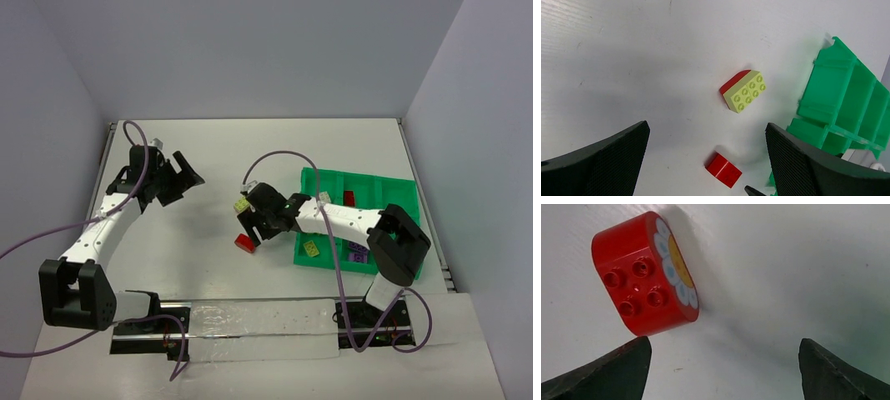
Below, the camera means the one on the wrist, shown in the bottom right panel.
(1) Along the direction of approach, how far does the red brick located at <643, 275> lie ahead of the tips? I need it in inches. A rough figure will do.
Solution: 1 inch
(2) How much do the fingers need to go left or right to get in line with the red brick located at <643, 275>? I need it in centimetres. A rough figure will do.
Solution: 4 centimetres to the left
